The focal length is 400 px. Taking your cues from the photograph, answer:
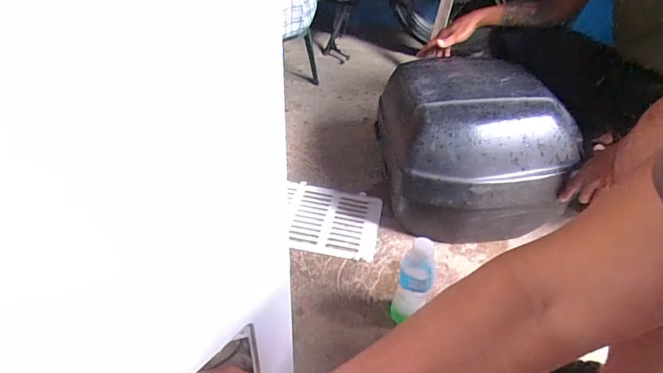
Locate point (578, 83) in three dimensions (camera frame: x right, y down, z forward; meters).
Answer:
(0.596, -0.248, 0.975)

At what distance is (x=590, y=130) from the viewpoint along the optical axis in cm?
104.5

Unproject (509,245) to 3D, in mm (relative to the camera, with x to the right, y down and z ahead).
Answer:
(384, 127, 869)

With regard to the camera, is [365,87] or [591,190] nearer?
[591,190]

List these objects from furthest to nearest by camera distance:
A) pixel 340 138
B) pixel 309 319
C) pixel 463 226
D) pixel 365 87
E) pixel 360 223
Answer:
pixel 365 87, pixel 340 138, pixel 360 223, pixel 463 226, pixel 309 319

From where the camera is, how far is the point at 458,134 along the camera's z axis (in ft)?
2.30

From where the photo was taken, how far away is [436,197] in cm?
73.8

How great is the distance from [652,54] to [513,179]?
0.37 m

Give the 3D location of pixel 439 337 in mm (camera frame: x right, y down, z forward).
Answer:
(90, 126, 338)

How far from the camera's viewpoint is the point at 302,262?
81.2 centimetres

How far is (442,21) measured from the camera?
4.991 feet

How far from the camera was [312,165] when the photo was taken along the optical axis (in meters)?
1.07

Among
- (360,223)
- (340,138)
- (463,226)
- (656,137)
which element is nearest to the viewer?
(656,137)

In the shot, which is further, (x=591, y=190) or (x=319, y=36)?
(x=319, y=36)

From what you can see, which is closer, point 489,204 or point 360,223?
point 489,204

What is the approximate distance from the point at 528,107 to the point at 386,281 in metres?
0.42

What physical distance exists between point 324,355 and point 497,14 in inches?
32.74

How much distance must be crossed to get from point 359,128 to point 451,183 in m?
0.56

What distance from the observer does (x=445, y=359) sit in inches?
13.03

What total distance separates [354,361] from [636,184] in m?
0.27

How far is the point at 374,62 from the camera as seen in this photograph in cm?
161.5

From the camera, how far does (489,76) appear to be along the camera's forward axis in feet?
2.63

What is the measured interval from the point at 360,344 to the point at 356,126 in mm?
727
